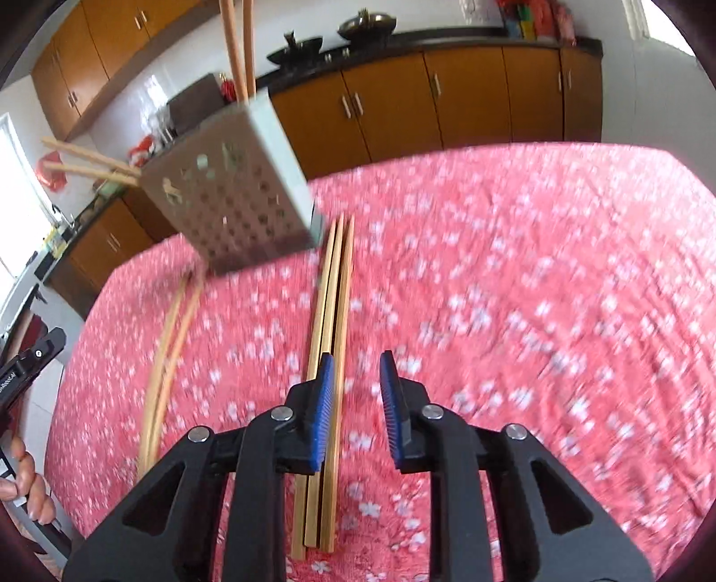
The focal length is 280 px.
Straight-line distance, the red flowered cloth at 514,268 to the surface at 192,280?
around 33.4 cm

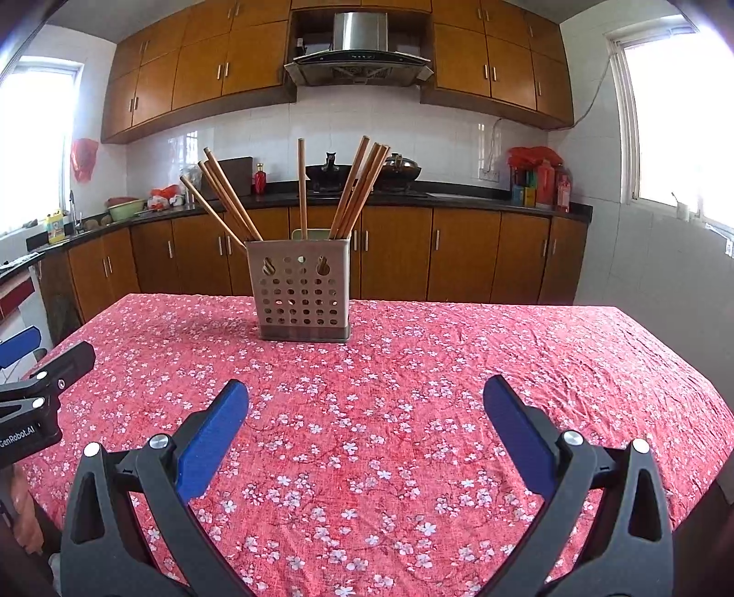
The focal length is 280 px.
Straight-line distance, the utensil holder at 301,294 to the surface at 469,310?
around 30.7 cm

